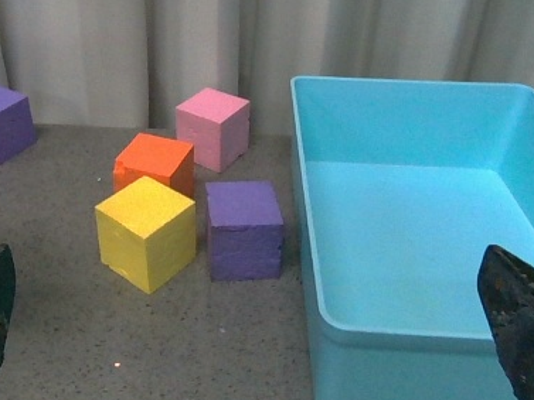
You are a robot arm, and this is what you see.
**Question:** Of left or right, which half of the picture lacks the yellow cube near x=146, y=222?
**Answer:** right

**Question:** Would the part of the teal bin near x=419, y=173 survive a crop that discards the left half of the image?
**Answer:** yes

**Question:** To look directly at the yellow cube near x=146, y=222, should a person sharing the camera's viewpoint turn right or left?
**Answer:** left

